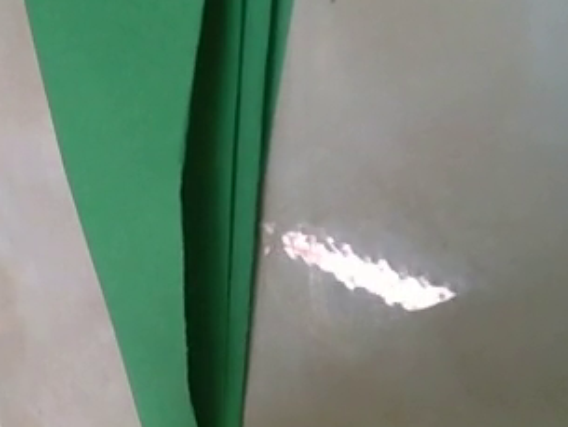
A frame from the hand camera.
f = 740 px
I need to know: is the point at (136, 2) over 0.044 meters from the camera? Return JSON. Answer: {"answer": true}
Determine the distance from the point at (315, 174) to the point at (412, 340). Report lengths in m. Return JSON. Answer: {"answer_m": 0.016}
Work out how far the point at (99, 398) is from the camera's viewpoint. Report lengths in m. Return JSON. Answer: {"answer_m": 0.091}
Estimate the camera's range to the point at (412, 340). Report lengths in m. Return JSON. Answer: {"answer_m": 0.062}
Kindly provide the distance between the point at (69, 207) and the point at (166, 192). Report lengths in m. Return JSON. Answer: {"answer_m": 0.018}
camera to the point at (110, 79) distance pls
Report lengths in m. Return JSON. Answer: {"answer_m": 0.075}
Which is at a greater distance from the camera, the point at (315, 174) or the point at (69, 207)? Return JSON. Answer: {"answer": "point at (69, 207)"}
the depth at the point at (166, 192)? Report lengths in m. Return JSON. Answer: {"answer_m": 0.074}
